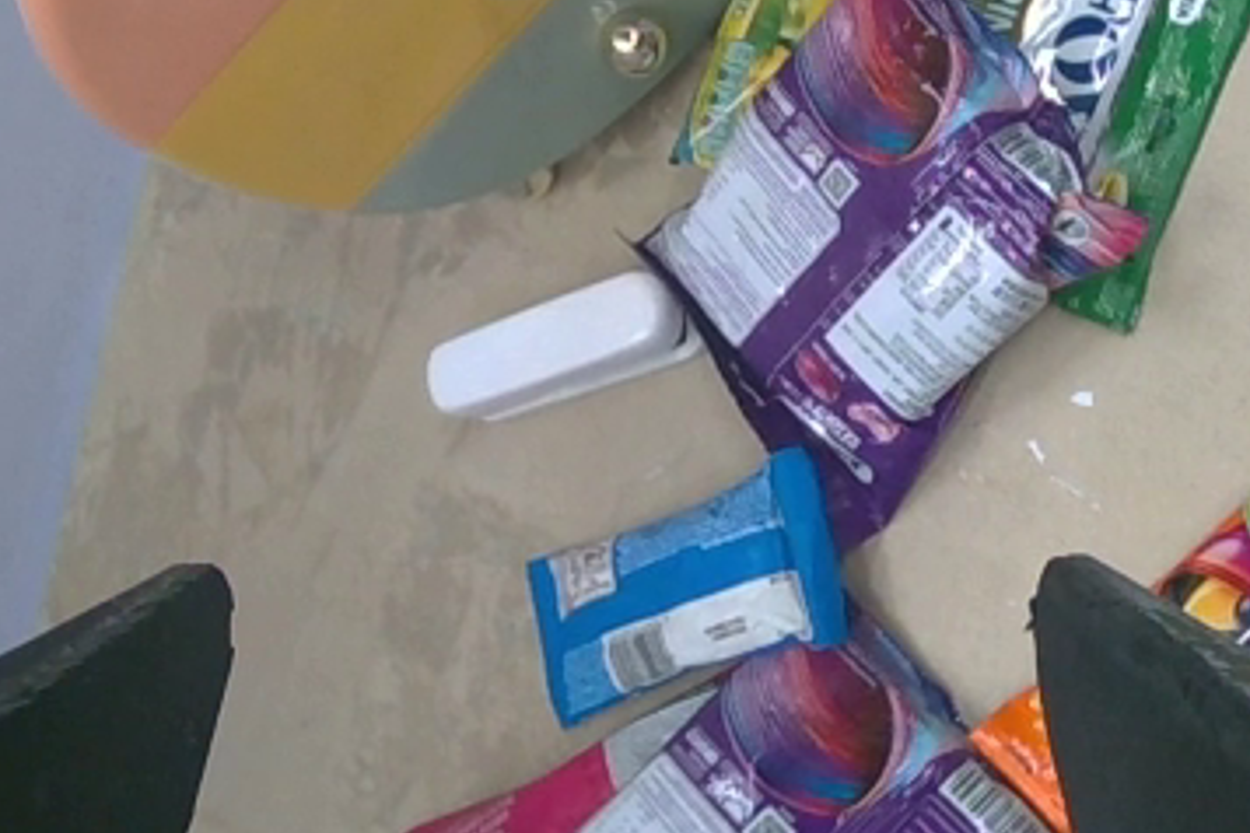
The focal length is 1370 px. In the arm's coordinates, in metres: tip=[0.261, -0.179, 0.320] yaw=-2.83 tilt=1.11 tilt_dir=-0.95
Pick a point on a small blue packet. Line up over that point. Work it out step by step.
Small blue packet: at (688, 589)
Where the gripper would land: (1195, 614)
Gap right in the image ≈ -0.154 m
Gap up in the image ≈ 0.009 m
Image right, in the arm's axes = (cos(yaw), sin(yaw)) = (cos(-2.83), sin(-2.83)) = (-0.952, -0.307)
Image up, in the arm's axes = (-sin(yaw), cos(yaw)) = (0.307, -0.952)
Move = gap right × image right + gap up × image up = -0.154 × (-0.952, -0.307) + 0.009 × (0.307, -0.952) = (0.149, 0.039) m
New position = tip + move = (0.261, -0.179) + (0.149, 0.039) = (0.410, -0.140) m
Distance to move = √(0.149² + 0.039²) = 0.154 m
Lined up before moving (within 0.02 m)? 0.154 ≥ 0.02, so no
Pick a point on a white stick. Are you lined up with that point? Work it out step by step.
White stick: at (568, 351)
Where the gripper would land: (1195, 614)
Gap right in the image ≈ -0.197 m
Gap up in the image ≈ 0.091 m
Image right, in the arm's axes = (cos(yaw), sin(yaw)) = (cos(-2.83), sin(-2.83)) = (-0.952, -0.307)
Image up, in the arm's axes = (-sin(yaw), cos(yaw)) = (0.307, -0.952)
Move = gap right × image right + gap up × image up = -0.197 × (-0.952, -0.307) + 0.091 × (0.307, -0.952) = (0.215, -0.026) m
New position = tip + move = (0.261, -0.179) + (0.215, -0.026) = (0.476, -0.205) m
Distance to move = √(0.215² + (-0.026)²) = 0.217 m
Lined up (within 0.02 m)? 0.217 ≥ 0.02, so no
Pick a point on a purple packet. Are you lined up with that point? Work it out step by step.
Purple packet: at (880, 215)
Where the gripper would land: (1195, 614)
Gap right in the image ≈ -0.075 m
Gap up in the image ≈ 0.120 m
Image right, in the arm's axes = (cos(yaw), sin(yaw)) = (cos(-2.83), sin(-2.83)) = (-0.952, -0.307)
Image up, in the arm's axes = (-sin(yaw), cos(yaw)) = (0.307, -0.952)
Move = gap right × image right + gap up × image up = -0.075 × (-0.952, -0.307) + 0.120 × (0.307, -0.952) = (0.108, -0.091) m
New position = tip + move = (0.261, -0.179) + (0.108, -0.091) = (0.369, -0.270) m
Distance to move = √(0.108² + (-0.091)²) = 0.141 m
Lined up (within 0.02 m)? 0.141 ≥ 0.02, so no
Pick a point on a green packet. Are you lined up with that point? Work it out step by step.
Green packet: at (1139, 1)
Where the gripper would land: (1195, 614)
Gap right in the image ≈ -0.001 m
Gap up in the image ≈ 0.187 m
Image right, in the arm's axes = (cos(yaw), sin(yaw)) = (cos(-2.83), sin(-2.83)) = (-0.952, -0.307)
Image up, in the arm's axes = (-sin(yaw), cos(yaw)) = (0.307, -0.952)
Move = gap right × image right + gap up × image up = -0.001 × (-0.952, -0.307) + 0.187 × (0.307, -0.952) = (0.058, -0.178) m
New position = tip + move = (0.261, -0.179) + (0.058, -0.178) = (0.319, -0.357) m
Distance to move = √(0.058² + (-0.178)²) = 0.187 m
Lined up (within 0.02 m)? 0.187 ≥ 0.02, so no
